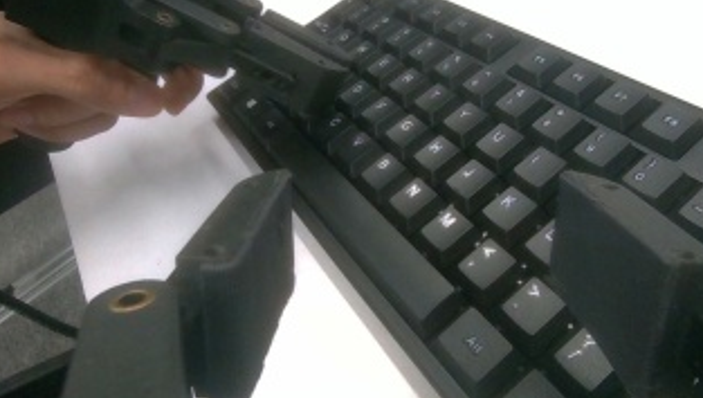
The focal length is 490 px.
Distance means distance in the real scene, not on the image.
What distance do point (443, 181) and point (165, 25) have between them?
0.110m

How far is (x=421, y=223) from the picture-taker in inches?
6.70

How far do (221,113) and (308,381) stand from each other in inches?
5.85

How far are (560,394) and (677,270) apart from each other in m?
0.074

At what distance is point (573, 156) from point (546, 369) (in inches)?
2.82

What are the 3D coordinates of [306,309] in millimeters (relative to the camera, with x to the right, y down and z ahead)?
(-16, 41, 186)

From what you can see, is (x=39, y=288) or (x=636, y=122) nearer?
(x=636, y=122)

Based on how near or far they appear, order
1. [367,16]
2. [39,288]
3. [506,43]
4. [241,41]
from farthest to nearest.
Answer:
1. [39,288]
2. [367,16]
3. [506,43]
4. [241,41]

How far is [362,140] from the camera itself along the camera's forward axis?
20.1 centimetres

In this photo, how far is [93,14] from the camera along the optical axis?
0.544 feet

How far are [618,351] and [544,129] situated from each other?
0.112m

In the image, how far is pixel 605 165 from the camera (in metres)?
0.153

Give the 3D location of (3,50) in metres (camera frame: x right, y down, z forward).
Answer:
(-0.129, -0.055, 0.184)

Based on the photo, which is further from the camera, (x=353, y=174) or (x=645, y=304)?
(x=353, y=174)

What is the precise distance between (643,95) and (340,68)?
0.112 meters

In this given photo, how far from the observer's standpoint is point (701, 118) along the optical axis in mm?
154

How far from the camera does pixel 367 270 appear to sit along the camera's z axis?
0.168 meters

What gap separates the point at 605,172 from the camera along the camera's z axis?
154mm

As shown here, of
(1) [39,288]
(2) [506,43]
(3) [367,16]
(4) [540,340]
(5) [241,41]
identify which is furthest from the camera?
(1) [39,288]

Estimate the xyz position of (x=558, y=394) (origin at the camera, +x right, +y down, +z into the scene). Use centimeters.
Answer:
(5.2, 4.9, 12.2)

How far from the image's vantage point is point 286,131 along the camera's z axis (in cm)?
22.3

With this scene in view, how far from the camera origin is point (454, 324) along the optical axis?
14.2 cm

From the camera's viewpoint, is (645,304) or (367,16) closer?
(645,304)
